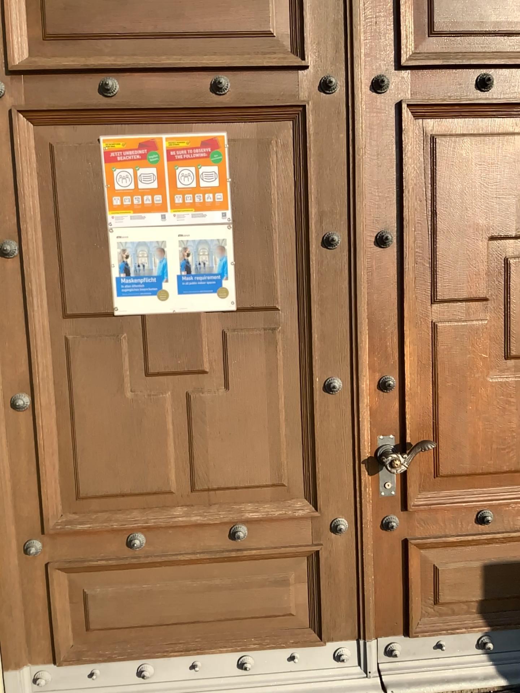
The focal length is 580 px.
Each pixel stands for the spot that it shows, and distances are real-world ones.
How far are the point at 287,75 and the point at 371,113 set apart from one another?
1.03 ft

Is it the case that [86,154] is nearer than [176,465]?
Yes

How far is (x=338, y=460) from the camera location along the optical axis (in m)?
2.11

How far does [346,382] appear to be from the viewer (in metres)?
2.07

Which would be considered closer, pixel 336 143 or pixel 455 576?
pixel 336 143

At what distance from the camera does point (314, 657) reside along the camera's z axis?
85.7 inches

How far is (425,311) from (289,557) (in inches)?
40.6

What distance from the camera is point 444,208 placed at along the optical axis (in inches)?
81.0

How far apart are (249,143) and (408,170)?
567mm

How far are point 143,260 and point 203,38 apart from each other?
30.4 inches

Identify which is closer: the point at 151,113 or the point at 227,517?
the point at 151,113

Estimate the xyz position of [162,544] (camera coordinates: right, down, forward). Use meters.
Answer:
(-0.35, 0.75, 2.11)

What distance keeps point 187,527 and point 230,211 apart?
3.75 ft

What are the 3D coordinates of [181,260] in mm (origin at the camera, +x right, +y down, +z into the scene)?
(-269, -275, 2012)

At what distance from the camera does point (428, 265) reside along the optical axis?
208cm

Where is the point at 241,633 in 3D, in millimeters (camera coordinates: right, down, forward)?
(-67, 1103, 2168)

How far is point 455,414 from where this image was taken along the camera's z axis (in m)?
2.13

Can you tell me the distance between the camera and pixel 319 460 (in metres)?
2.11

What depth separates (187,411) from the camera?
2076mm

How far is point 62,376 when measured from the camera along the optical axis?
2018mm

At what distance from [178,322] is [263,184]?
0.56 meters
